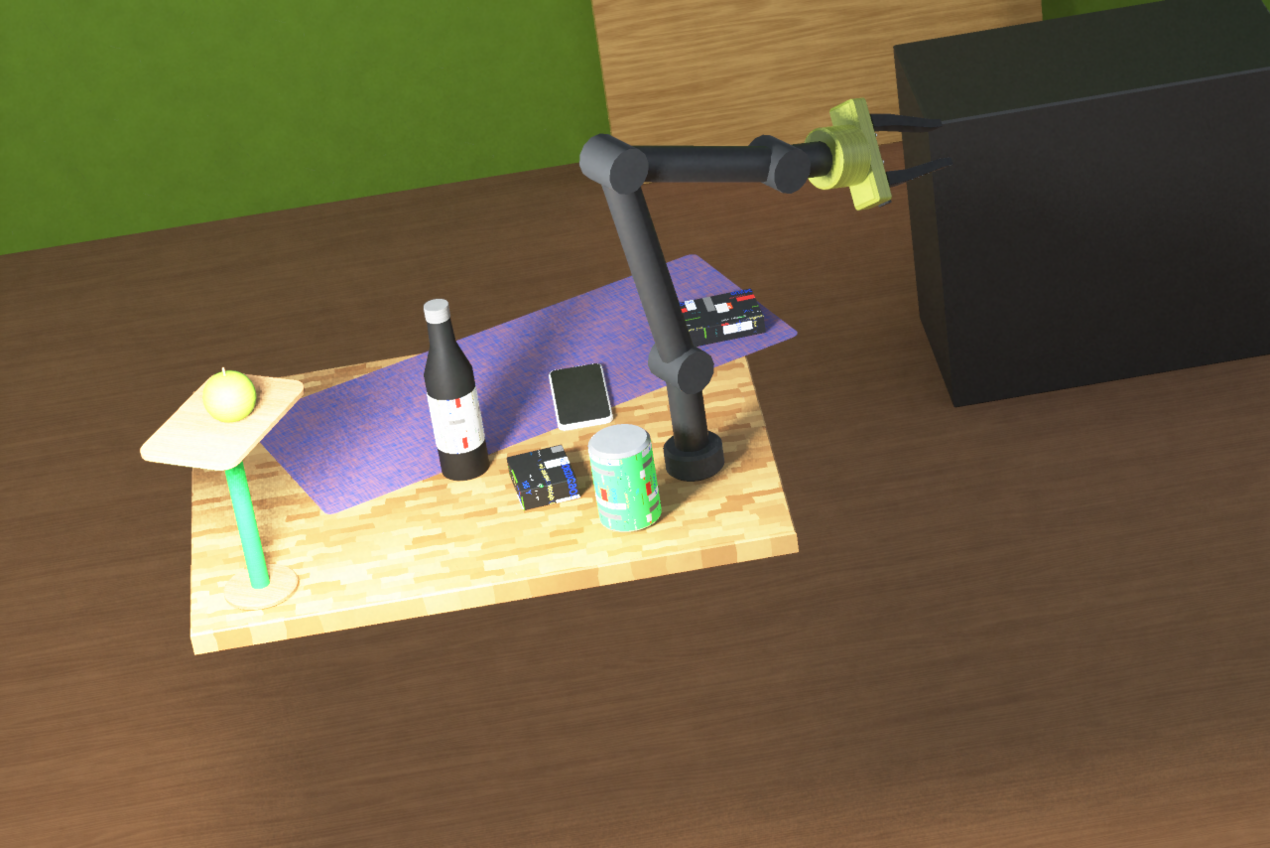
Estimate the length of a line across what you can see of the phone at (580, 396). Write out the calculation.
Physical size ≈ 6.8 cm
Edges: (553, 401), (606, 392)
Apparent size = √((606 − 553)² + (401 − 392)²) = 54 px
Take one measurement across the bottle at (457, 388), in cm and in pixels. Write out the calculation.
Physical size ≈ 6.0 cm
Edges: (427, 394), (475, 385)
Apparent size = √((475 − 427)² + (394 − 385)²) = 49 px
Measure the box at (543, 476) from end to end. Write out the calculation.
Physical size ≈ 7.2 cm
Edges: (513, 484), (571, 470)
Apparent size = √((571 − 513)² + (484 − 470)²) = 60 px
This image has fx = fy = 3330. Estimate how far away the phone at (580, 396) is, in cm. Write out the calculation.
Depth = focal length × physical size ÷ apparent size = 3330 × 6.8 ÷ 54 = 419.3 cm
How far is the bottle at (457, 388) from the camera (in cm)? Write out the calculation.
Depth = focal length × physical size ÷ apparent size = 3330 × 6.0 ÷ 49 = 407.8 cm
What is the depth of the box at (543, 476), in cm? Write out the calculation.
Depth = focal length × physical size ÷ apparent size = 3330 × 7.2 ÷ 60 = 399.6 cm
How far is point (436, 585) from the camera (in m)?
3.889
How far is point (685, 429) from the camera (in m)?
3.986
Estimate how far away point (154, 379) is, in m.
6.318
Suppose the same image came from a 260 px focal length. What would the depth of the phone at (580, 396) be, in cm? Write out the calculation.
Depth = focal length × physical size ÷ apparent size = 260 × 6.8 ÷ 54 = 32.7 cm
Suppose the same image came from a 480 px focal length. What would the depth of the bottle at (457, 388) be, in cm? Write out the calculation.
Depth = focal length × physical size ÷ apparent size = 480 × 6.0 ÷ 49 = 58.8 cm
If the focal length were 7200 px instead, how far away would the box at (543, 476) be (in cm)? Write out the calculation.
Depth = focal length × physical size ÷ apparent size = 7200 × 7.2 ÷ 60 = 864.0 cm
